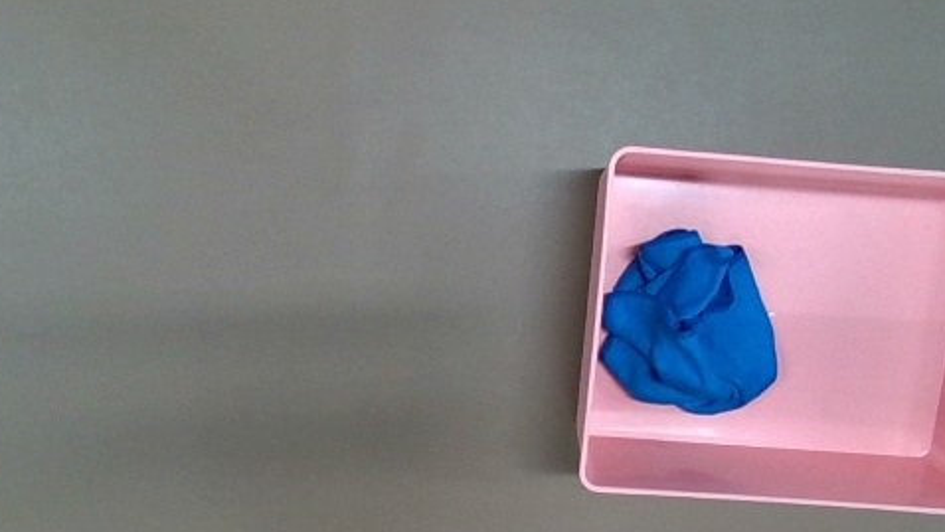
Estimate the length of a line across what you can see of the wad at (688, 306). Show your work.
Actual span ≈ 14.7 cm
Endpoints: (688, 230), (688, 412)
Apparent span = 412 - 230 = 182 px
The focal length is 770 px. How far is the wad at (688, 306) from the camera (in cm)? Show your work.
Depth = focal length · actual span / apparent span = 770 · 14.7 / 182 = 62.2 cm
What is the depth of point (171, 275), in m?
0.626
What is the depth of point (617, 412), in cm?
64.3
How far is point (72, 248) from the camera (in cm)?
62.3
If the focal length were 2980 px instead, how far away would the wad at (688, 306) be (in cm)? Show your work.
Depth = focal length · actual span / apparent span = 2980 · 14.7 / 182 = 240.7 cm
